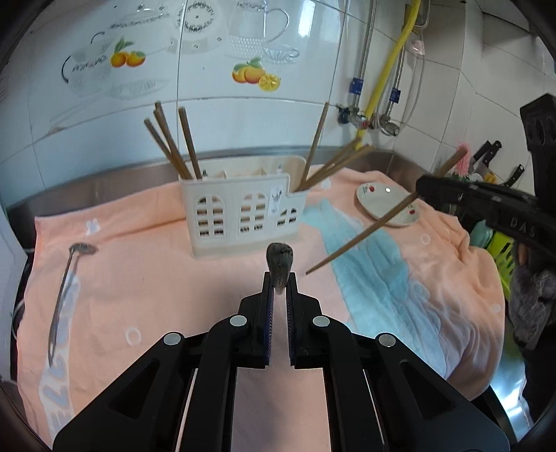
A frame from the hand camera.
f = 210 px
In the actual world, the spot at 278,197 is how far from the spot at 320,150?
0.247 meters.

In the actual world, the spot at 422,268 is how far from the spot at 432,171?
0.356 meters.

In the actual world, the spot at 331,303 is how far from the spot at 220,345?
0.267 meters.

Which one is farther, camera-wise: the spot at 278,197 or the spot at 320,150?
The spot at 320,150.

Camera distance of the spot at 220,345?
0.064 meters.

How far does the spot at 432,171 lie from the point of view of this shot?
0.535 meters.

